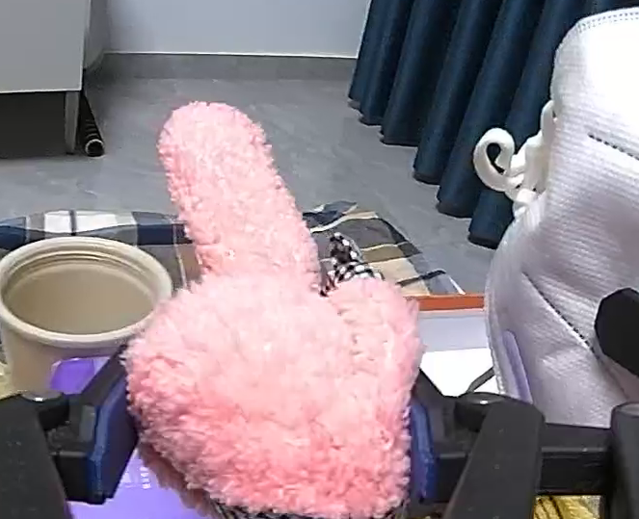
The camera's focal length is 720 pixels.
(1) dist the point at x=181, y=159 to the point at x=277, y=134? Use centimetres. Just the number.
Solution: 139.0
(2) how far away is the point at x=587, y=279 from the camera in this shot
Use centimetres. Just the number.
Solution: 17.7
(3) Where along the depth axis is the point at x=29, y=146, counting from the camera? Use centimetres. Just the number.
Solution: 129.8
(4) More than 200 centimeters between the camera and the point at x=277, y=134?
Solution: no
